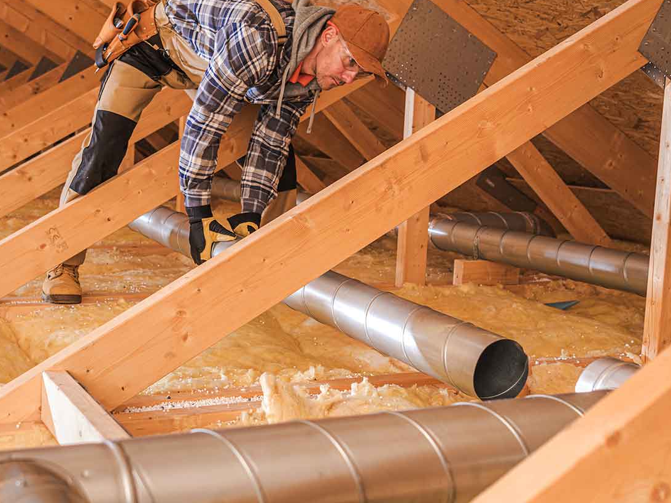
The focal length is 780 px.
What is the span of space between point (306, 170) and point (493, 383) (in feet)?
12.9

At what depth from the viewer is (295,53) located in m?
2.20

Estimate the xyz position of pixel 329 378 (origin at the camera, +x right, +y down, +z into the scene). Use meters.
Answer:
(-0.02, 0.33, 2.04)

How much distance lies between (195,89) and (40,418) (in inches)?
66.1

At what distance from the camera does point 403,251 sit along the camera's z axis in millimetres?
3271

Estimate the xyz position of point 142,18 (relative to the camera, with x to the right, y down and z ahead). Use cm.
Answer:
(-64, -77, 256)

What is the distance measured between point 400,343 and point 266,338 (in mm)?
633

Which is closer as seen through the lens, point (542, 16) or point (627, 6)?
point (627, 6)

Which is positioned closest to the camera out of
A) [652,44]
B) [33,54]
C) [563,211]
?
[652,44]

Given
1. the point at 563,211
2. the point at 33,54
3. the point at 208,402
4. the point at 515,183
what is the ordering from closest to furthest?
1. the point at 208,402
2. the point at 563,211
3. the point at 515,183
4. the point at 33,54

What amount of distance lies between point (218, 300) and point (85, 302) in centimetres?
130

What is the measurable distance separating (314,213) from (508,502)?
3.37ft

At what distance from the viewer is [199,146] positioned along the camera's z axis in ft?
7.68

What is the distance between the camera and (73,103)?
13.6 ft

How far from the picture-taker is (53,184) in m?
3.64

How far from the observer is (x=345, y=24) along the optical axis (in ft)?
6.95

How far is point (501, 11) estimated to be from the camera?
2.88 meters

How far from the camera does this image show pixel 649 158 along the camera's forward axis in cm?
360

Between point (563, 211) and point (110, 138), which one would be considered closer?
point (110, 138)

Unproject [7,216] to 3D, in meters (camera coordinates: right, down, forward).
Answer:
(-2.14, -0.23, 5.04)

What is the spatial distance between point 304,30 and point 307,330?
3.81ft

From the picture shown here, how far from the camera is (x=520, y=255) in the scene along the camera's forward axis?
3503 mm

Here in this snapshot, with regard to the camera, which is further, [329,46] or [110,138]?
[110,138]
